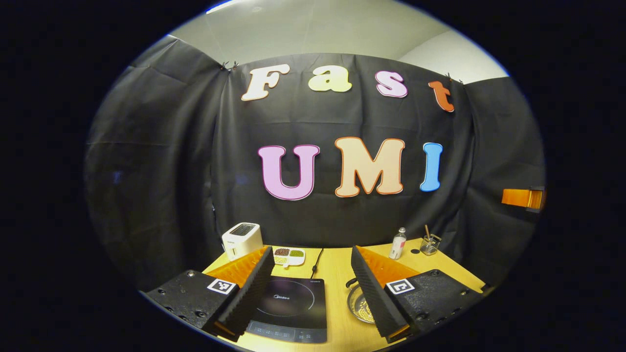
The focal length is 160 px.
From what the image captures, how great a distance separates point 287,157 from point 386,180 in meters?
0.479

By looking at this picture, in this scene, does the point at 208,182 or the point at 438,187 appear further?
the point at 208,182

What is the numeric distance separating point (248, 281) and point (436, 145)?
3.039 ft

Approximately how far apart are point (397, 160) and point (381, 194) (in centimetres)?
20.1

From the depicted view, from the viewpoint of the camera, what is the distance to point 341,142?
2.220 feet

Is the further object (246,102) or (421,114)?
(246,102)

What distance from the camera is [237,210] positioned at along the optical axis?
76.1 centimetres

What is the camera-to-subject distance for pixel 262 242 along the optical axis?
768mm

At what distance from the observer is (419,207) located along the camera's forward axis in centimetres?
66.9

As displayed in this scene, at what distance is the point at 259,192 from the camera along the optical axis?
2.453ft

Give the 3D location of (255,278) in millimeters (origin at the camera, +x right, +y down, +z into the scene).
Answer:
(-42, 81, 86)

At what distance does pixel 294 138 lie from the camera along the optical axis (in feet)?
2.302

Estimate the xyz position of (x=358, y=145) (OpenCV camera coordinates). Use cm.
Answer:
(20.3, -17.4, 67.0)

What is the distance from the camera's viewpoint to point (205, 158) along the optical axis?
0.707 m

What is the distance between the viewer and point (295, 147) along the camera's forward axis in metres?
0.703

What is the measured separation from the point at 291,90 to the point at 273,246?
938 mm

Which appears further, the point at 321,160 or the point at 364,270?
the point at 321,160
